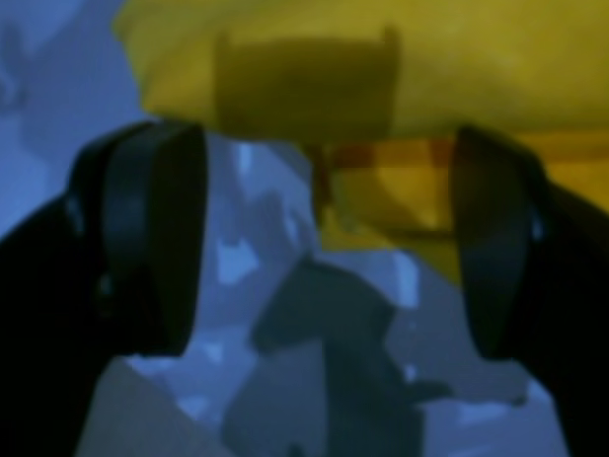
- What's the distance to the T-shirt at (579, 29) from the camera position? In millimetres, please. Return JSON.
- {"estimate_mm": 99}
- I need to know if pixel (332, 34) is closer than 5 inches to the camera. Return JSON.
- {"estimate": true}
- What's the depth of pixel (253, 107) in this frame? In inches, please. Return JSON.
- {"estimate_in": 4.4}
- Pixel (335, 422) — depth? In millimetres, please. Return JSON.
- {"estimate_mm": 204}
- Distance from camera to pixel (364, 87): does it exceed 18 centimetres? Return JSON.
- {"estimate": false}
